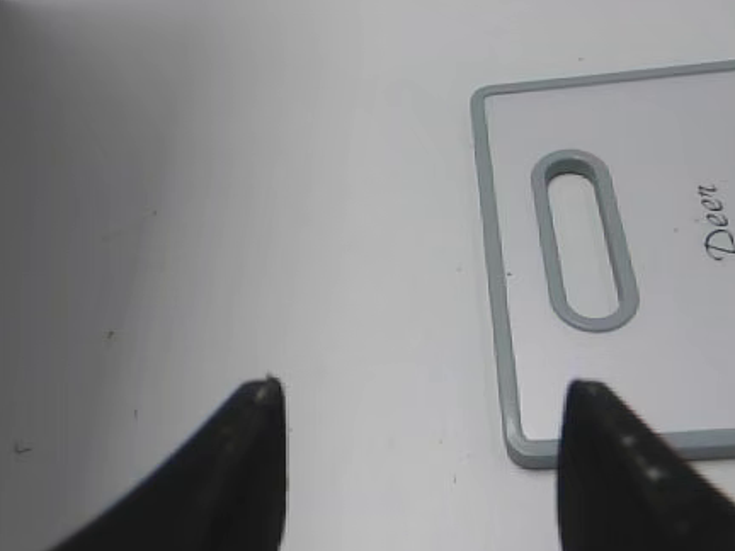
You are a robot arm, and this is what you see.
Question: what depth is the bench at (199, 179) at
Give it in cm.
Answer: 46.3 centimetres

Question: So how far away from us is point (339, 374) in this picture? Give it in cm.
Answer: 37.9 centimetres

Question: what depth is point (392, 28) at
Give it in cm.
Answer: 52.1 centimetres

Question: Tell me the distance from the camera to point (148, 138). Give it in cm.
Answer: 48.7 centimetres

